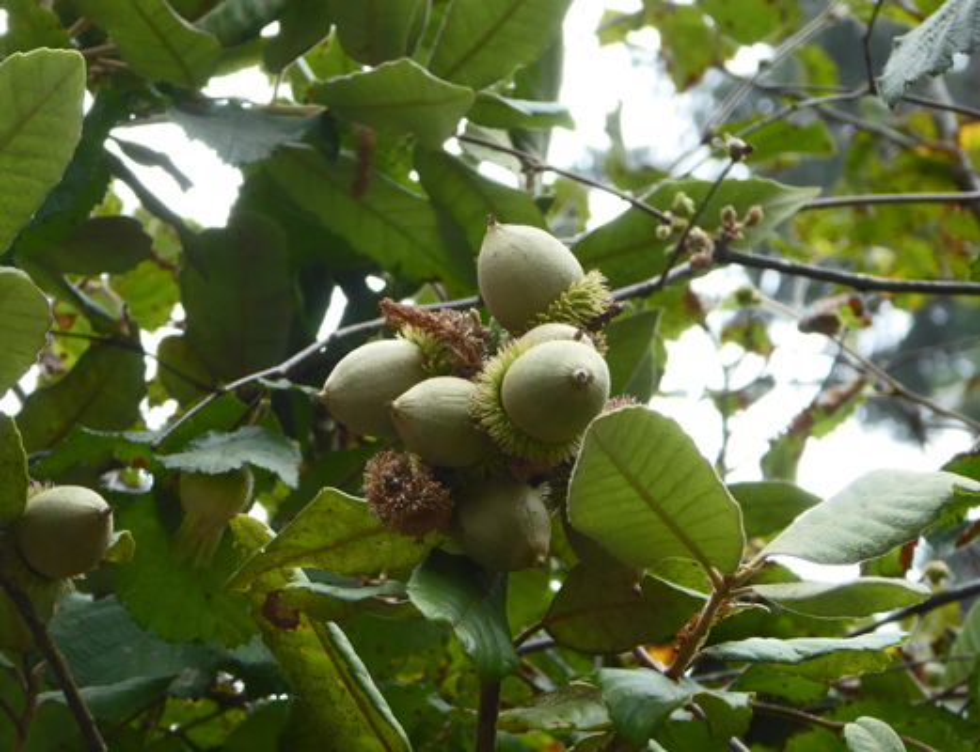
Find the true width of the cluster of acorns. Answer in centimeters. Use a full sentence. Edge to edge, the cluster of acorns spans 6.1cm.
What would you say the width of the acorn cup at column 540, row 397 is in centimeters? Use a full sentence. From the image, the width of the acorn cup at column 540, row 397 is estimated at 2.5cm.
distance from camera to the cluster of acorns in centimeters? Use a full sentence. As far as I can tell, the cluster of acorns is 32.7cm from the camera.
